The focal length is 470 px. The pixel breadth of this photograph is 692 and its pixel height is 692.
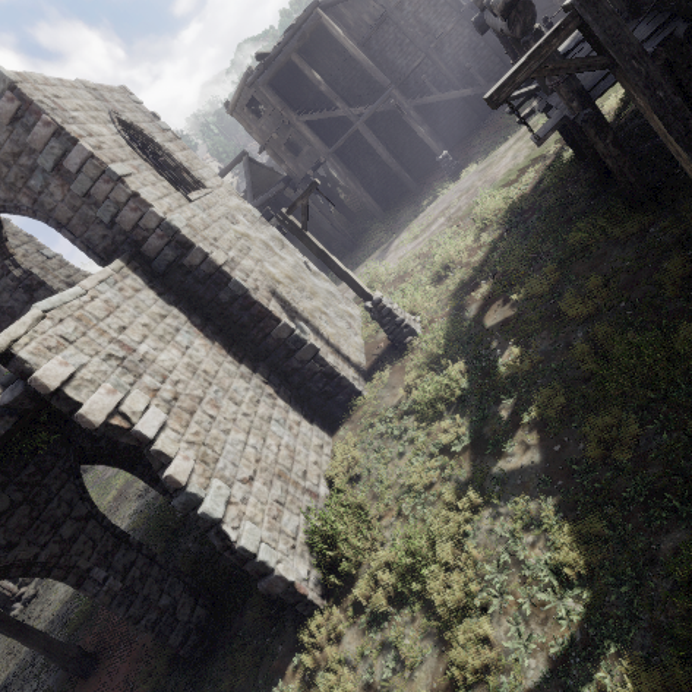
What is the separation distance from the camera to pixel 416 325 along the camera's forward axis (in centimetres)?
1376

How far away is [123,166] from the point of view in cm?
1073

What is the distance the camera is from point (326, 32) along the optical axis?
2389 centimetres

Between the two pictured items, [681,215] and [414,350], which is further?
[414,350]

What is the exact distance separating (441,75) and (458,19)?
8.72 feet

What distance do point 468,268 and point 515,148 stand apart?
7106 mm

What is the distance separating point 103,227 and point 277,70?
1688cm

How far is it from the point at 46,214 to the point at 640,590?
1306 centimetres

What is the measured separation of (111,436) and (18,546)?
2.92m

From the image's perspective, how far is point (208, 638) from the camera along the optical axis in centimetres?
1010

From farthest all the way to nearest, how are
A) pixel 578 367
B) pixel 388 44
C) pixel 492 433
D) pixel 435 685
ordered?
1. pixel 388 44
2. pixel 492 433
3. pixel 578 367
4. pixel 435 685

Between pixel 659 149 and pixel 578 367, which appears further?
pixel 659 149

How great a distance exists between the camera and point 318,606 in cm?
857

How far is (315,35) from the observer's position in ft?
78.7

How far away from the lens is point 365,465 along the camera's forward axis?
35.7ft

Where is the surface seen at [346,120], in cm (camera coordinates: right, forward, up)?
(-2, 2594, 1306)

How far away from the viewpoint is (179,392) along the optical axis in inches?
365

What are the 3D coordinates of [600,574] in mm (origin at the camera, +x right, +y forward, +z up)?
(2986, 5874, -2649)

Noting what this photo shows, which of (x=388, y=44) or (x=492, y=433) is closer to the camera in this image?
(x=492, y=433)

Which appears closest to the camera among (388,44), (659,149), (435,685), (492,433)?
(435,685)

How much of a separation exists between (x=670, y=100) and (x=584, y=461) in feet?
15.4

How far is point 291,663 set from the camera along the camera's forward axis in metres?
8.47

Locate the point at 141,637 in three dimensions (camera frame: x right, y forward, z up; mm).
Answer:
(-5163, 12288, -7227)
